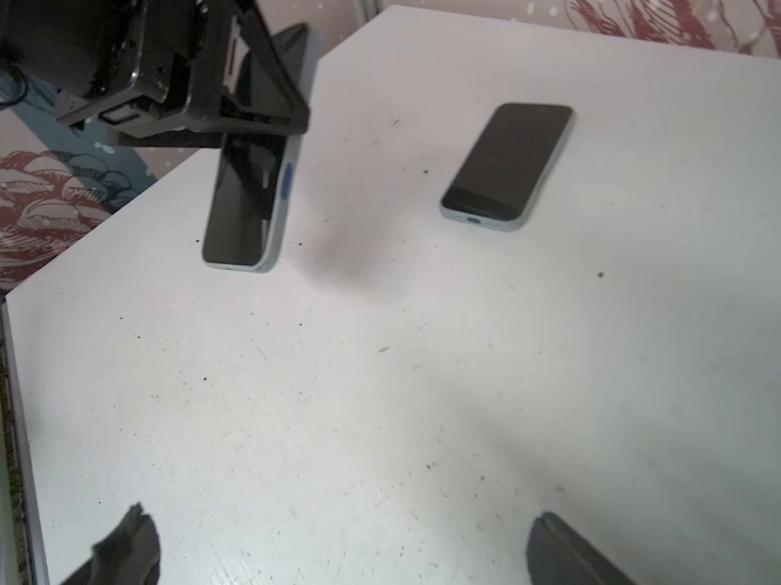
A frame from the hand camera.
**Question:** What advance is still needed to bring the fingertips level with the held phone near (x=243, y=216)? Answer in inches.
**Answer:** 6.9

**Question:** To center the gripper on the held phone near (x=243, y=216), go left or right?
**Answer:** left

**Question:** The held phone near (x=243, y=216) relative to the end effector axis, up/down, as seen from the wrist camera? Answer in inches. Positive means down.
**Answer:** -1.4

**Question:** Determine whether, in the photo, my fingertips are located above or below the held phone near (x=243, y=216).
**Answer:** below

